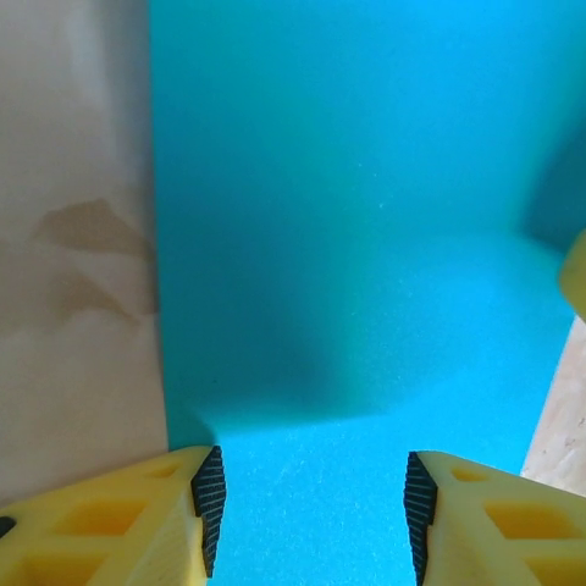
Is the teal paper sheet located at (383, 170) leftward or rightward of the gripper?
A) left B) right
B)
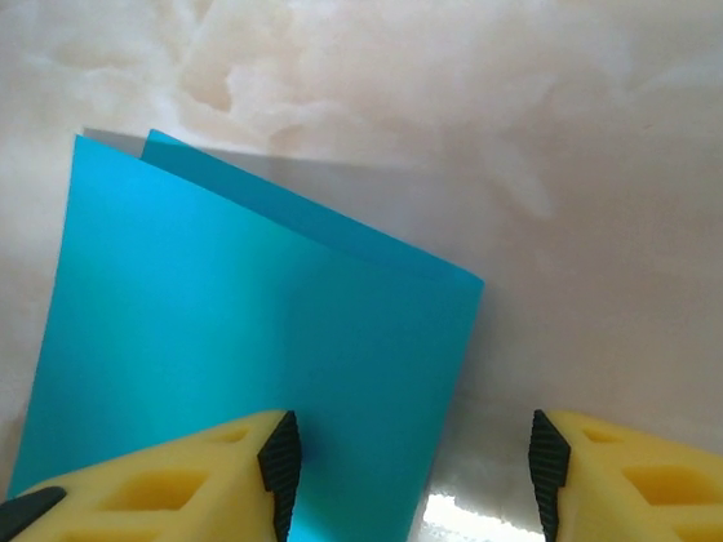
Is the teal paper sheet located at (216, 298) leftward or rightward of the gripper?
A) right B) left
B)
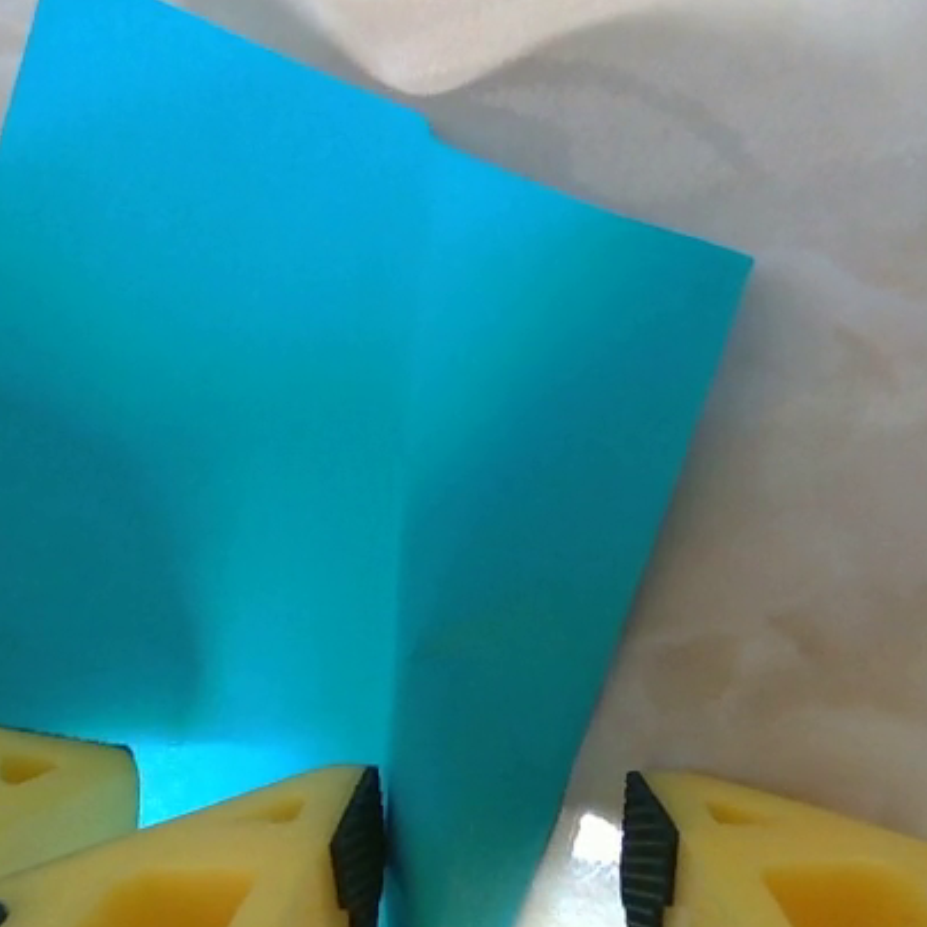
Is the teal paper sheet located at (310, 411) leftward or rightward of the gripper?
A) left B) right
A)
